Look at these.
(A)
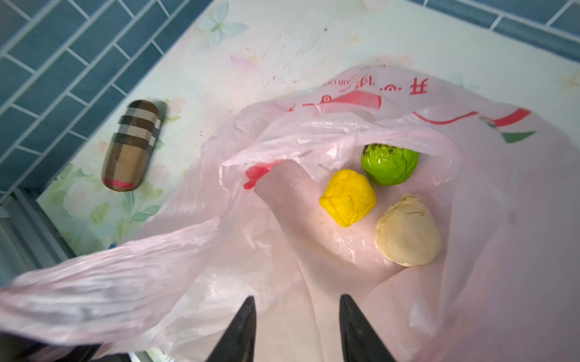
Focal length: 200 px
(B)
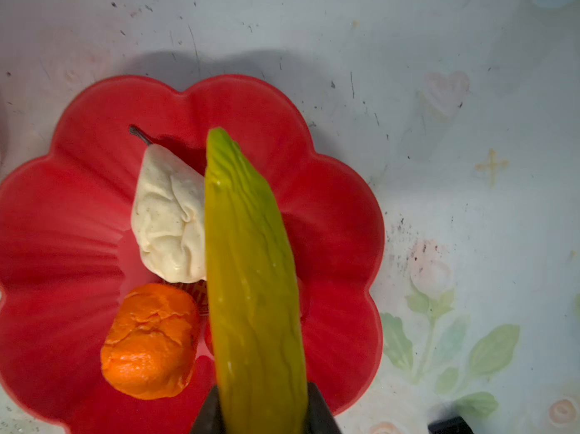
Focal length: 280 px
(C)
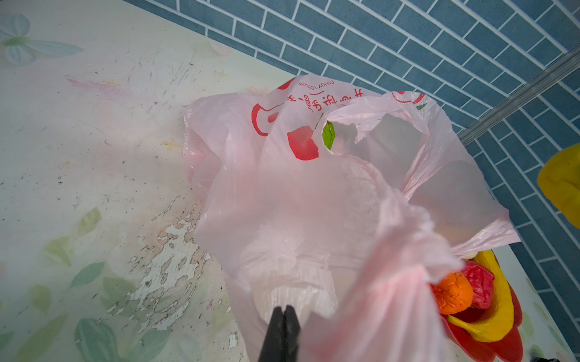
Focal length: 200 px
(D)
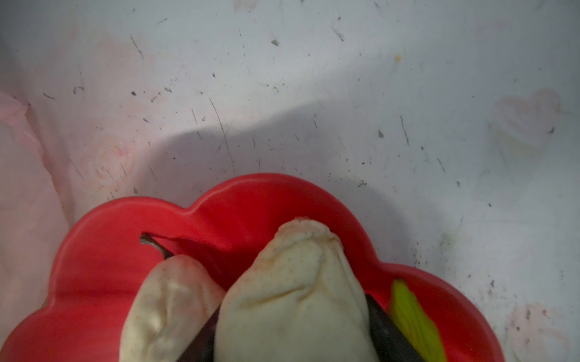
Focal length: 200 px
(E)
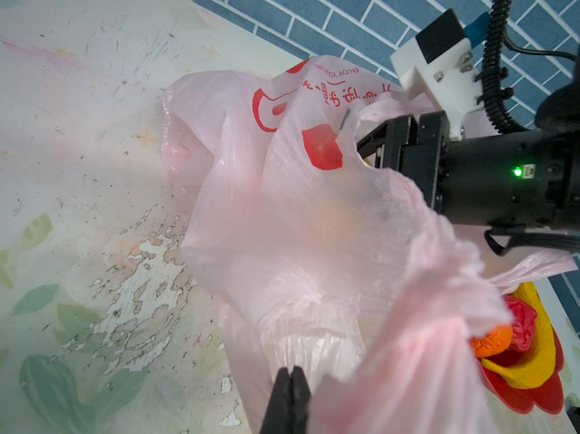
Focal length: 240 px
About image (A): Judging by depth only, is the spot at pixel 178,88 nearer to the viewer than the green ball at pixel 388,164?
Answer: no
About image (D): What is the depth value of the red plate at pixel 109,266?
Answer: It's about 11.3 cm away.
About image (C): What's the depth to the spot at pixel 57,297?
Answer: I'd estimate 18.1 cm.
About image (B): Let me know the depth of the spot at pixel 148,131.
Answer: About 18.4 cm from the camera.
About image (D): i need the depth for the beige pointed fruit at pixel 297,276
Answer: It's about 6.9 cm away.
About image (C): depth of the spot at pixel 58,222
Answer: It's roughly 20.8 cm from the lens.
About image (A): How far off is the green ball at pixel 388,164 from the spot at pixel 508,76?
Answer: Roughly 29.8 cm.
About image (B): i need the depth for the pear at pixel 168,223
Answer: Depth: 15.2 cm.
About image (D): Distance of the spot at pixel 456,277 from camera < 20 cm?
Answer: yes
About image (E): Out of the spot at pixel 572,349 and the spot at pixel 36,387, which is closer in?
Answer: The spot at pixel 36,387.
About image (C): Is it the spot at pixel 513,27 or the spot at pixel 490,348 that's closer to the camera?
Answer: The spot at pixel 490,348 is closer to the camera.
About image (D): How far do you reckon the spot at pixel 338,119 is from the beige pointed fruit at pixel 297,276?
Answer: Best guess: 10.2 cm.
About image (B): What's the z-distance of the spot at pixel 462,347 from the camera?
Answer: The camera is 24.5 cm from the spot at pixel 462,347.
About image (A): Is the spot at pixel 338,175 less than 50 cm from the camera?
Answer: yes
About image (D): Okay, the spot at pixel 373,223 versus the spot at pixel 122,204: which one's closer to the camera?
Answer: It looks like the spot at pixel 122,204 is nearer.
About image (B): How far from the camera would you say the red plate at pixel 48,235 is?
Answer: Estimated at 17.2 cm.
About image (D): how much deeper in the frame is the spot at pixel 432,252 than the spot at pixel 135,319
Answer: Depth difference is 4.1 cm.
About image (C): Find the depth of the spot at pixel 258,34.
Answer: The spot at pixel 258,34 sits about 51.3 cm away.
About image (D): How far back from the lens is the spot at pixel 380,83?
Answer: Looks like 13.4 cm.
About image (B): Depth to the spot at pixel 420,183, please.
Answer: Close to 24.2 cm.
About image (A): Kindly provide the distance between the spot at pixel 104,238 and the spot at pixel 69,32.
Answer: I get 34.5 cm.
